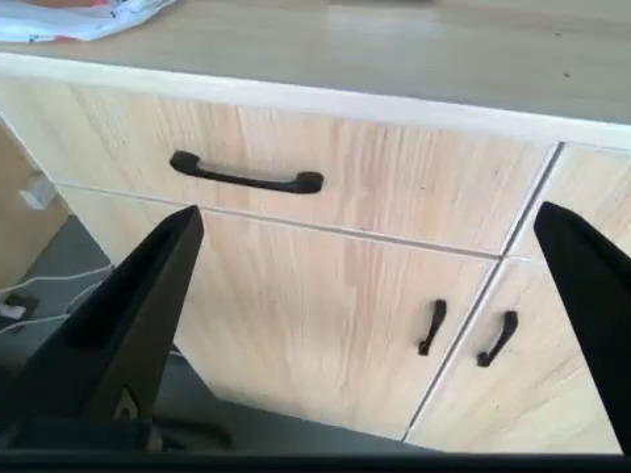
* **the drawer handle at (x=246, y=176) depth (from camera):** 14.3 in.
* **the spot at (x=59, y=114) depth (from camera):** 13.9 in.
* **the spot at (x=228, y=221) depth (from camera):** 16.9 in.
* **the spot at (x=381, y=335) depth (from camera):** 23.4 in.
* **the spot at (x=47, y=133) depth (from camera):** 14.9 in.
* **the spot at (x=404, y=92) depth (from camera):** 11.1 in.
